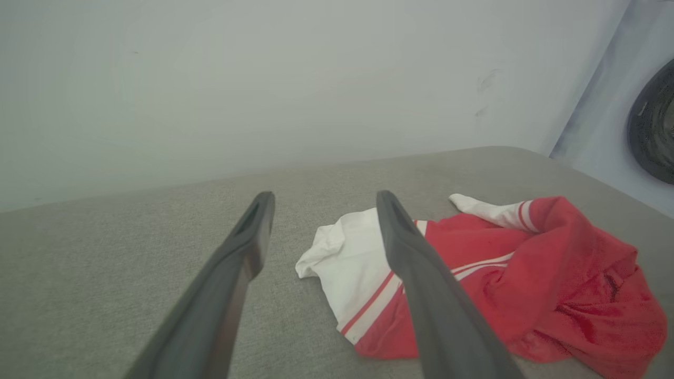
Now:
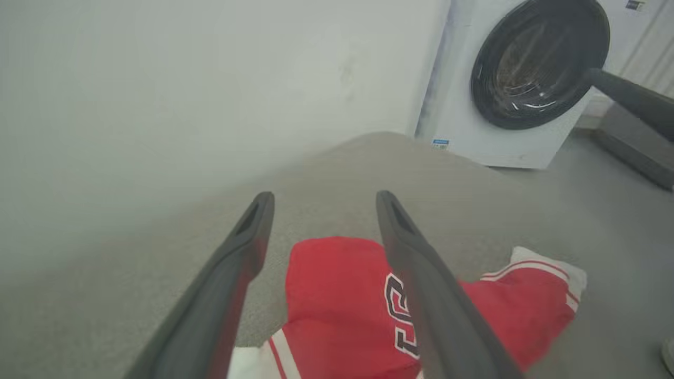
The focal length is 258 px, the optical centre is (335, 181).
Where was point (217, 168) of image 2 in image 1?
[352, 149]
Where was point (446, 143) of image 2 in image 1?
hidden
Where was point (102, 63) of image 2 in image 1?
[303, 48]
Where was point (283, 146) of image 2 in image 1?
[408, 145]
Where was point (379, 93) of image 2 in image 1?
[514, 114]
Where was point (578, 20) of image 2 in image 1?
out of view
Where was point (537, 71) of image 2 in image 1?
out of view
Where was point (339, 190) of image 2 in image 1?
[471, 179]
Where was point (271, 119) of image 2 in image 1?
[406, 118]
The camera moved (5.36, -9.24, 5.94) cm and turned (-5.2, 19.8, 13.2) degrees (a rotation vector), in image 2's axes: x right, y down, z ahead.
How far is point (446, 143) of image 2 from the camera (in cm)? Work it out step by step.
Match in image 1: hidden, so can't triangulate
Estimated depth ≈ 115.6 cm
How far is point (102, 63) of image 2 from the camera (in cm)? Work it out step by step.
Match in image 1: (303, 48)
Lens distortion: too large to triangulate
Estimated depth ≈ 35.6 cm
